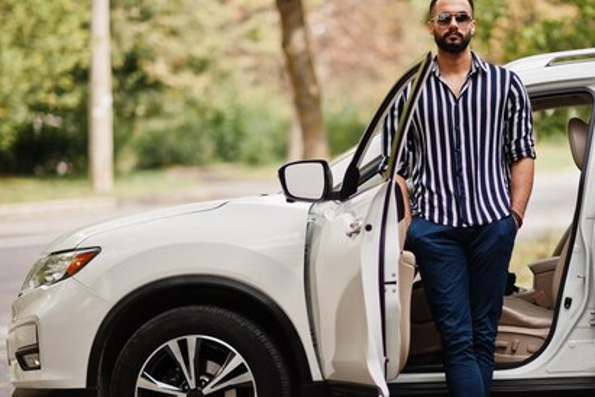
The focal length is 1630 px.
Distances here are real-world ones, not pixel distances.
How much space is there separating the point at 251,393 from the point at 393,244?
100cm

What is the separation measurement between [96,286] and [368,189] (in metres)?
1.19

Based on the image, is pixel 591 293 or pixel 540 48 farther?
pixel 540 48

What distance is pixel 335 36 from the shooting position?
65525mm

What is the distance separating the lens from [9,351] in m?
7.00

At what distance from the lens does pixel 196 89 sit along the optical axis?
43752 millimetres

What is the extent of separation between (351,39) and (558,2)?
48619mm

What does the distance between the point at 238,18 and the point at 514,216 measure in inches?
1752

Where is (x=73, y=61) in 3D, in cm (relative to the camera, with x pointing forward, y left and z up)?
(3365, 459, 280)

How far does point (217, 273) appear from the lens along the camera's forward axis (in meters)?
6.59

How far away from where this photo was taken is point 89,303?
6697 mm

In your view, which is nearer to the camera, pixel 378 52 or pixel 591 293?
pixel 591 293

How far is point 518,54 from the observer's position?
17.4 m

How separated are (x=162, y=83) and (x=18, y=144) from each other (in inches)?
161

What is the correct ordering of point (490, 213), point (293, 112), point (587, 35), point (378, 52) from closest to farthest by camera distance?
1. point (490, 213)
2. point (587, 35)
3. point (293, 112)
4. point (378, 52)

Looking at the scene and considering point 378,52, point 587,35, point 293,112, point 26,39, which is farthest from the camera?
point 378,52

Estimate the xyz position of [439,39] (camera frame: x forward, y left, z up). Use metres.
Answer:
(6.32, -0.55, 0.61)

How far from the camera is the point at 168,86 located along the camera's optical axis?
4327cm

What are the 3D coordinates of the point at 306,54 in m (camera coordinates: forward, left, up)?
(23.74, -0.13, 2.09)

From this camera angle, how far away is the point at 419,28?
65.7 metres

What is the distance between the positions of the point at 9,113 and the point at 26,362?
26.6m

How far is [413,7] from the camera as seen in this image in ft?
221
